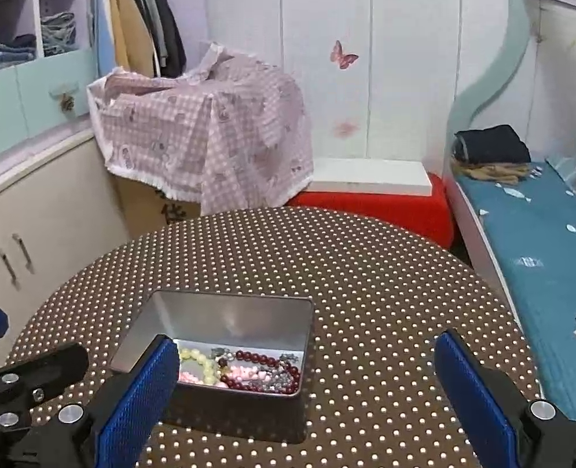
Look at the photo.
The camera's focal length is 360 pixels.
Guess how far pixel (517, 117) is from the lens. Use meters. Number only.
1.38
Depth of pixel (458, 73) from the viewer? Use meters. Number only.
1.37
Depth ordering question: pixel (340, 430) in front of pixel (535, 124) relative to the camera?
Yes.
